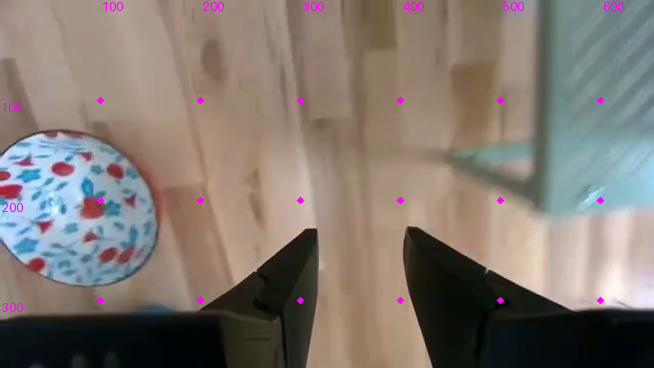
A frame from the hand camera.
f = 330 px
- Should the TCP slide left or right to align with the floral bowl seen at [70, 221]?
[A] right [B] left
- [B]
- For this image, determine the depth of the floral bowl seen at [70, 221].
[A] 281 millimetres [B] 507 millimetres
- [A]
